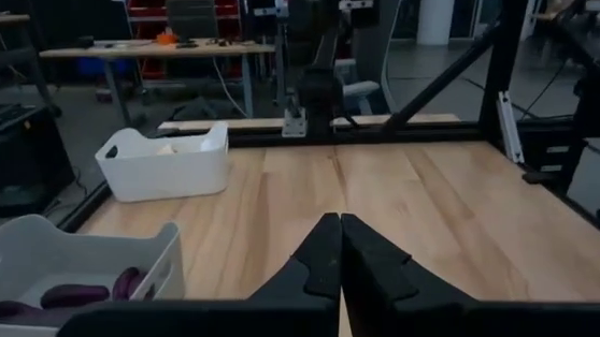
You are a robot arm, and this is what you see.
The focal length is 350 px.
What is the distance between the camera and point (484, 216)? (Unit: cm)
roughly 49.0 cm
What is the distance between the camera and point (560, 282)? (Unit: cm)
roughly 37.2 cm
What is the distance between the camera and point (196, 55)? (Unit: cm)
roughly 268.2 cm
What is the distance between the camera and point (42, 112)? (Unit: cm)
roughly 217.0 cm
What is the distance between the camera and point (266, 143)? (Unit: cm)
roughly 74.2 cm
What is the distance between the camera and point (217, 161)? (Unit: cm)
roughly 55.1 cm
